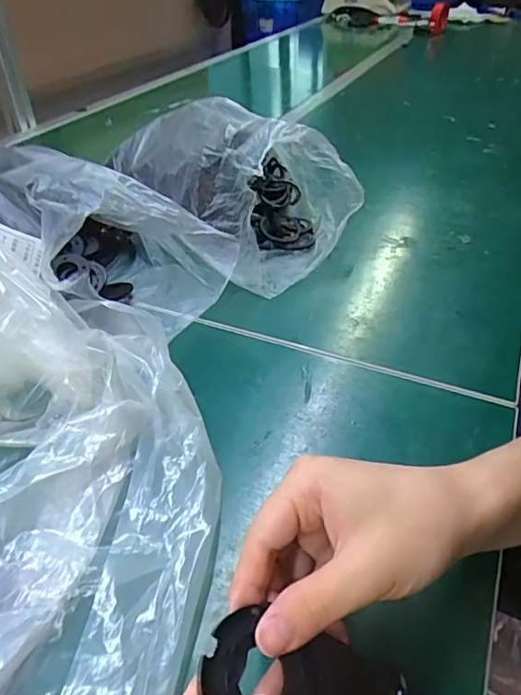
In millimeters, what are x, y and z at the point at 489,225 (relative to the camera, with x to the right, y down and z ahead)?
(287, -153, 652)

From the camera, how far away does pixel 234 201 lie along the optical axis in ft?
1.76

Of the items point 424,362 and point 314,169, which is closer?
point 424,362

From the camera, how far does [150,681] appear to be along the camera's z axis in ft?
0.85

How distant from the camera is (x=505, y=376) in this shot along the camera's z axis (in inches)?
17.13

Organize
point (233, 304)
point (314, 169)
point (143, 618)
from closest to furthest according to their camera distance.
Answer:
point (143, 618), point (233, 304), point (314, 169)

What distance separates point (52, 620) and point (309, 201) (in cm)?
53.6

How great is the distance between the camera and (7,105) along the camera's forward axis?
96.8 cm

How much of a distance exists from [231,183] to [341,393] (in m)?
0.25

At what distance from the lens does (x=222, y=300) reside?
0.53m

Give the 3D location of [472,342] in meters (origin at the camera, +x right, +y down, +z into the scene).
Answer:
(0.196, -0.004, 0.481)

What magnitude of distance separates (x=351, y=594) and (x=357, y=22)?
6.517 feet

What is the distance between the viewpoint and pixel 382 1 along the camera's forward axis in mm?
1730

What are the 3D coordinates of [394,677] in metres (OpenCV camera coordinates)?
(0.066, 0.164, 0.258)

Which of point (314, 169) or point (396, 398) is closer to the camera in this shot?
point (396, 398)

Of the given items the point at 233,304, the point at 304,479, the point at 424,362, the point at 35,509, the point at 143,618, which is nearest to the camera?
the point at 304,479

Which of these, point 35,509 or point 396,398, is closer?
point 35,509

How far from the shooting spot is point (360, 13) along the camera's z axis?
1.75 meters

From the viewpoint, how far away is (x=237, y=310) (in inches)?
20.55

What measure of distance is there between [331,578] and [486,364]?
0.30 metres

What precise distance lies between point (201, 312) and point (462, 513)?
0.34 meters

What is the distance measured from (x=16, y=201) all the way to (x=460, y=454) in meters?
0.43

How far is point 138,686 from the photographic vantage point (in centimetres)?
25.7
